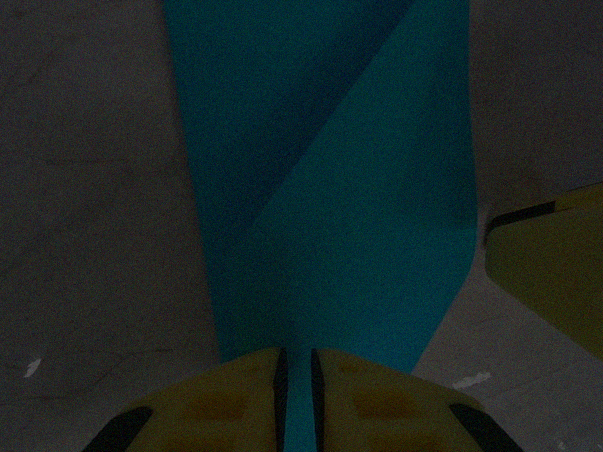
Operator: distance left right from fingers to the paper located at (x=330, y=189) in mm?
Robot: 9 millimetres right
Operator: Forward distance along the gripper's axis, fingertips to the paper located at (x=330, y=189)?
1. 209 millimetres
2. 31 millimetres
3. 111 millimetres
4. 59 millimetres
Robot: 2. 31 millimetres
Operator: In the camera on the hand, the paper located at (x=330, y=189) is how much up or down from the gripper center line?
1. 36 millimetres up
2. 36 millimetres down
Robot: 1. 36 millimetres up
